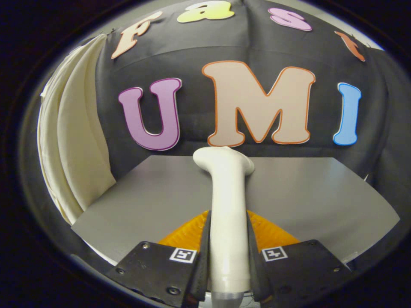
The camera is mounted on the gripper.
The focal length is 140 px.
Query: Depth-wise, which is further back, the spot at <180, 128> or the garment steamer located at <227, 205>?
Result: spot at <180, 128>
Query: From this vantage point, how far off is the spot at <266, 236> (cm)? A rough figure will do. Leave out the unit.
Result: 8
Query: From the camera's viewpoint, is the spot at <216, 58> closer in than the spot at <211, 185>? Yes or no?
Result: no
